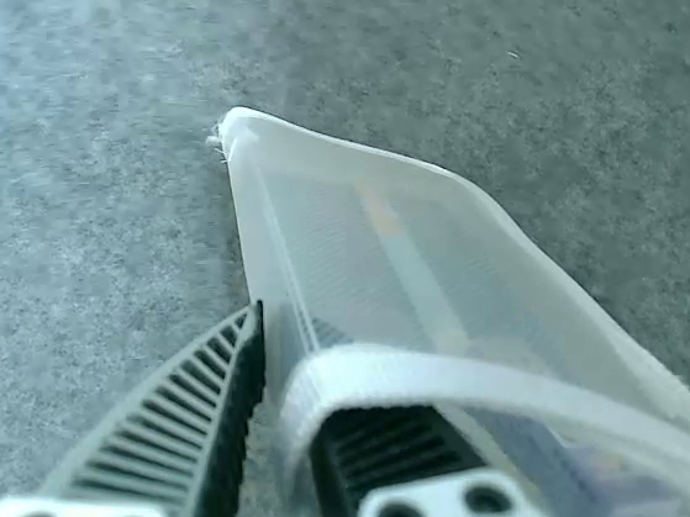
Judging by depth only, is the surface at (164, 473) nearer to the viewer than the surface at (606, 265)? Yes.
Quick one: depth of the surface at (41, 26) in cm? 26.9 cm.
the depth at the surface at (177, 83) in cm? 27.5 cm.
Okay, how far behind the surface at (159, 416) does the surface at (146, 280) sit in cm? 16.3 cm.
